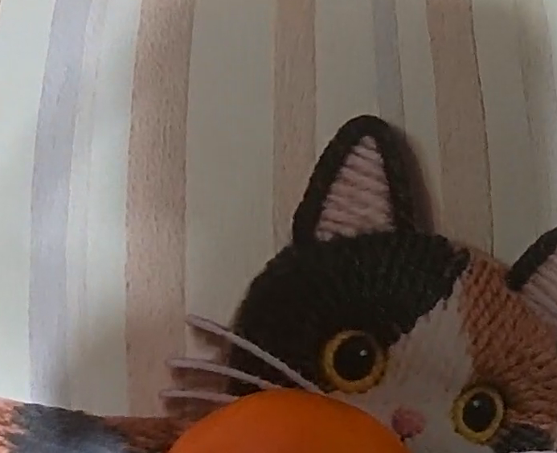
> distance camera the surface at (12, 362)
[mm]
around 118 mm
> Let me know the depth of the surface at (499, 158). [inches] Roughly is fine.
around 5 in
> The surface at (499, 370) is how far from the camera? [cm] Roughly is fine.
around 12 cm
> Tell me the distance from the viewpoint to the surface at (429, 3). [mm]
around 130 mm
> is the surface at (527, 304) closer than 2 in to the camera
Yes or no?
no
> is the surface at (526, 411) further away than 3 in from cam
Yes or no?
yes
